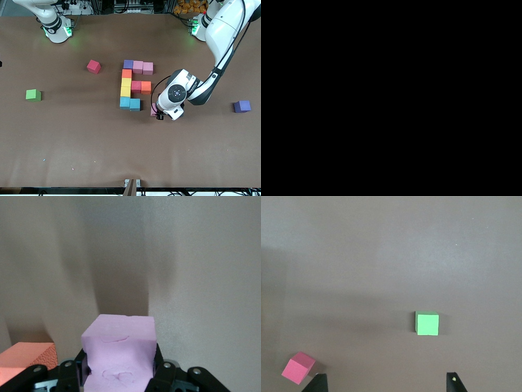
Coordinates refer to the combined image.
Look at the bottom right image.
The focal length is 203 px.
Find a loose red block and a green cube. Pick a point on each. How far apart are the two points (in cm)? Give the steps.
Loose red block: pixel (298, 367), depth ≈ 59.2 cm
Green cube: pixel (427, 323), depth ≈ 56.9 cm
Difference in the image plane ≈ 39.9 cm
Depth difference = 59.2 − 56.9 = 2.3 cm
Distance = √(difference in the image plane² + depth difference²) = √(39.9² + 2.3²) = 40.0 cm
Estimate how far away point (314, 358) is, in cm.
64.9
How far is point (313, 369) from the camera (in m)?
0.65
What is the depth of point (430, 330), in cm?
57.2
